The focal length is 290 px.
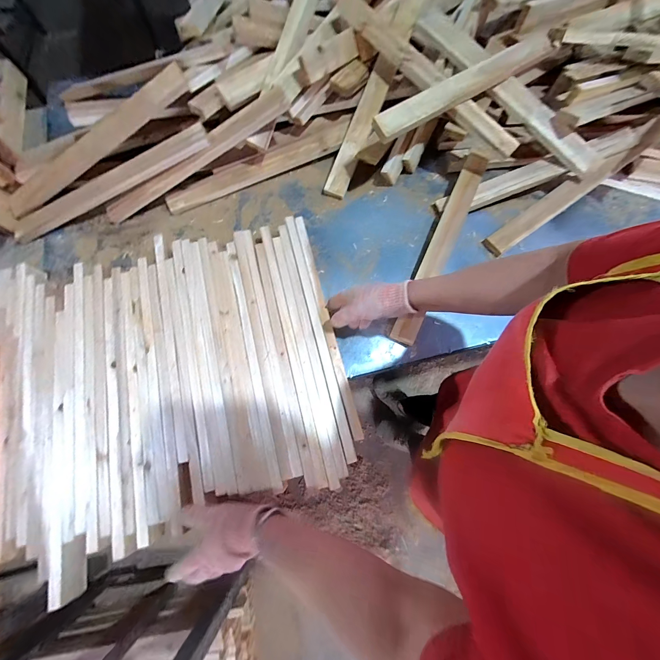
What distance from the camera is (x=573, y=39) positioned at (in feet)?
2.160

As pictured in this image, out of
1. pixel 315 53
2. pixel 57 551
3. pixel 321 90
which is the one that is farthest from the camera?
pixel 321 90

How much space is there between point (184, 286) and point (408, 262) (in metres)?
0.498

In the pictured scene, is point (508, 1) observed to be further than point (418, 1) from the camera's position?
No

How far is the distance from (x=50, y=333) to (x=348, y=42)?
90.4 cm

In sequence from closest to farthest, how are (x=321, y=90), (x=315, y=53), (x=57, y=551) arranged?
(x=57, y=551) < (x=315, y=53) < (x=321, y=90)

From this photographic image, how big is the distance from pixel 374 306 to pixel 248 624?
1.045m

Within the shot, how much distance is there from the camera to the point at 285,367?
1.762ft

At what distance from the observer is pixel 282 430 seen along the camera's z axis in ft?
1.658

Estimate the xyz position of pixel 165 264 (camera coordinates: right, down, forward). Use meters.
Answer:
(-0.350, -0.138, 0.607)

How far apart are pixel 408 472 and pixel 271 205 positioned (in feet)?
3.760

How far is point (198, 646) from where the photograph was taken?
0.600 metres

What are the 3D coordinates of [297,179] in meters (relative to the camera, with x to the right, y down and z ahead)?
(-0.084, -0.385, 0.731)

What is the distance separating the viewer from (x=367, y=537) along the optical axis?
1.152 meters

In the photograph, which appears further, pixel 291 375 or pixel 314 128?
pixel 314 128

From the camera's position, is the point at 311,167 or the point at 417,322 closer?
the point at 417,322

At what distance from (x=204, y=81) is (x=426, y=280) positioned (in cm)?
72.6

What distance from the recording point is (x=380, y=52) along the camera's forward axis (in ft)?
2.105

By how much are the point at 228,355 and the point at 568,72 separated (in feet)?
3.254

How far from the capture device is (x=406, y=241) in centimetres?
68.9

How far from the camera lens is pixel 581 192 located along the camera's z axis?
67.4 cm

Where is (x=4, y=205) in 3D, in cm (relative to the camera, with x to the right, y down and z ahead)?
(-80.2, -30.5, 70.4)

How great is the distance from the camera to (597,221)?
28.52 inches
